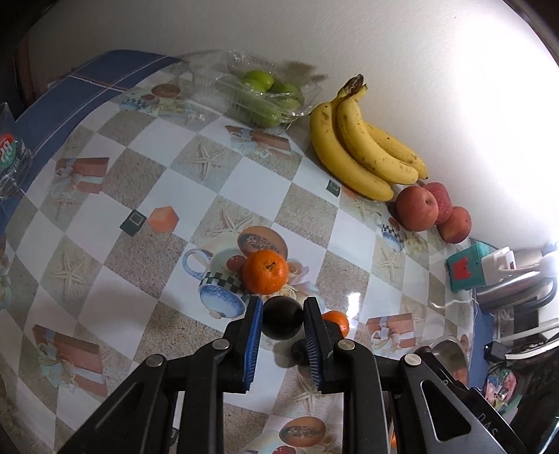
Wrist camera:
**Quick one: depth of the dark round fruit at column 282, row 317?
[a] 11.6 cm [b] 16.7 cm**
[a]

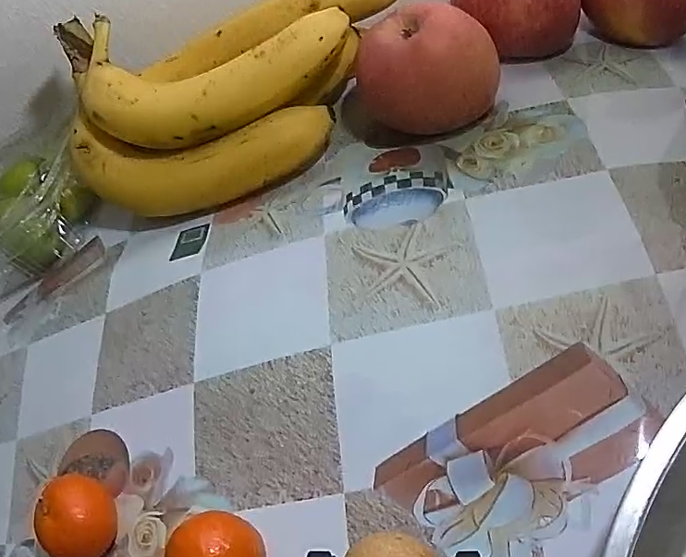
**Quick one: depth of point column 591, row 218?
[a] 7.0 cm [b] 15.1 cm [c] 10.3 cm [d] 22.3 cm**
[d]

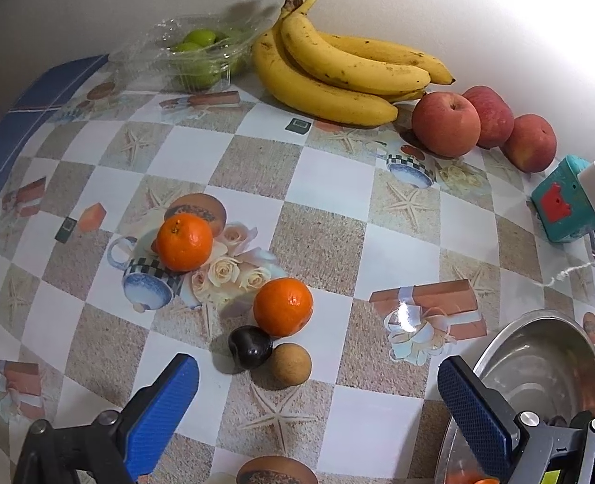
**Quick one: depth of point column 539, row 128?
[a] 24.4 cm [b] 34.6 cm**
[a]

